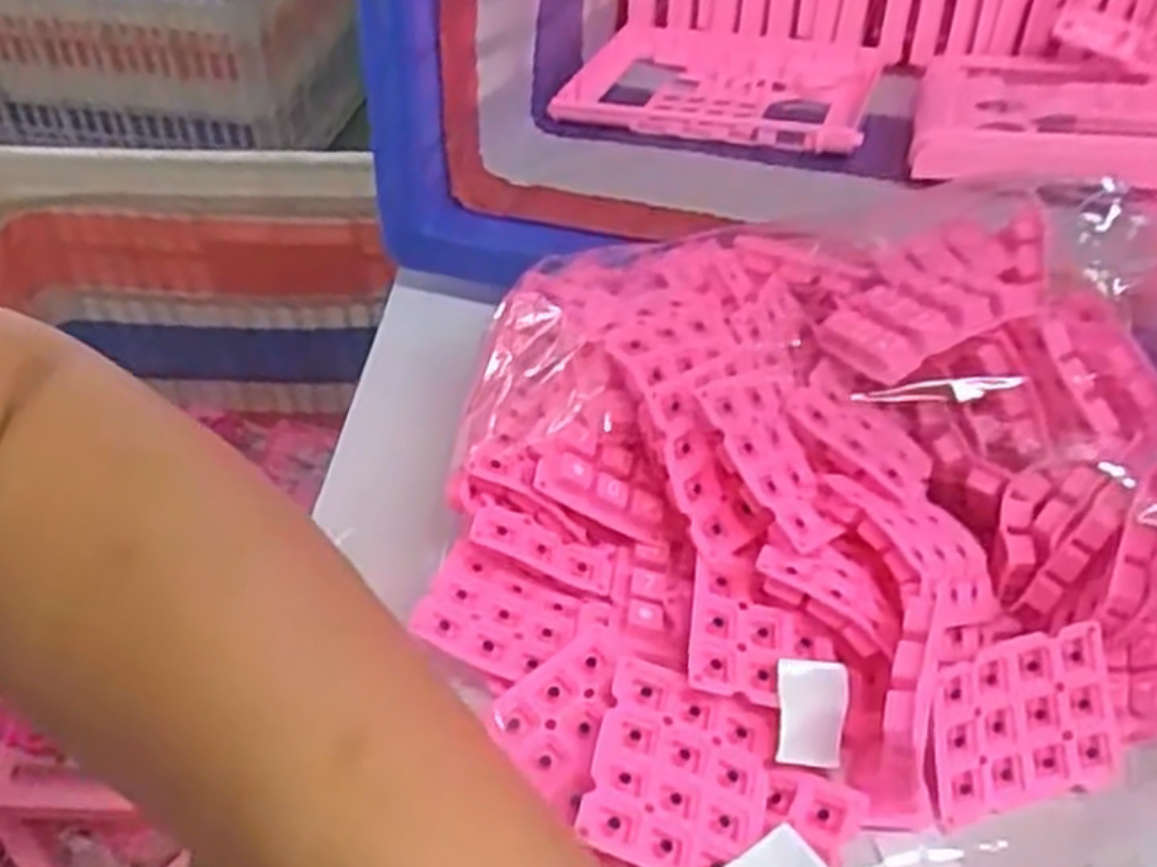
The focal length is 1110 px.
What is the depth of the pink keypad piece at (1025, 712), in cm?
33.2
